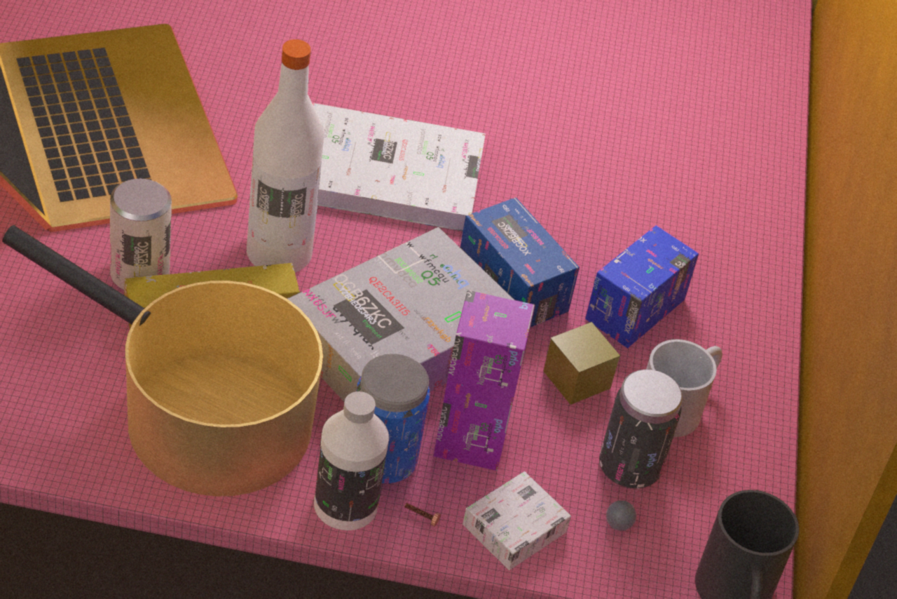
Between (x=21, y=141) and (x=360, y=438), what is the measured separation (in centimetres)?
65.3

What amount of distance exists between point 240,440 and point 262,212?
1.087ft

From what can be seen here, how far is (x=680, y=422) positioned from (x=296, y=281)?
452mm

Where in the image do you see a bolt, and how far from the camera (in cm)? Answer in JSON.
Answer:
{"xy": [424, 513], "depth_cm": 197.6}

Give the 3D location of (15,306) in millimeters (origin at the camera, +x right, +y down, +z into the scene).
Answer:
(-477, 7, 2116)

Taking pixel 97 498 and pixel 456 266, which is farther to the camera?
pixel 456 266

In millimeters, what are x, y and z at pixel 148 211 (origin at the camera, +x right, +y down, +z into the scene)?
(-323, -95, 2070)

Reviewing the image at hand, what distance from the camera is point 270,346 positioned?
2071mm

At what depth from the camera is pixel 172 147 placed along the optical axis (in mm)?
2306

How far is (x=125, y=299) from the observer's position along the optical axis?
198.1cm

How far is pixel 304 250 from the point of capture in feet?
7.178

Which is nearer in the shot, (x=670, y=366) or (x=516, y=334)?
(x=516, y=334)

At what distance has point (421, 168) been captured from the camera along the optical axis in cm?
231.3

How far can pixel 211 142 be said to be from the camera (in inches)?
91.39

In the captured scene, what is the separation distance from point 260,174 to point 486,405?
372 millimetres

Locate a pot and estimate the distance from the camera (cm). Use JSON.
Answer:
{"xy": [209, 377], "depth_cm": 207.4}

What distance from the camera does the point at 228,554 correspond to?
3072 millimetres

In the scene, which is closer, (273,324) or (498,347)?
(498,347)

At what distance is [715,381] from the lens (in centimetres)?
216.7
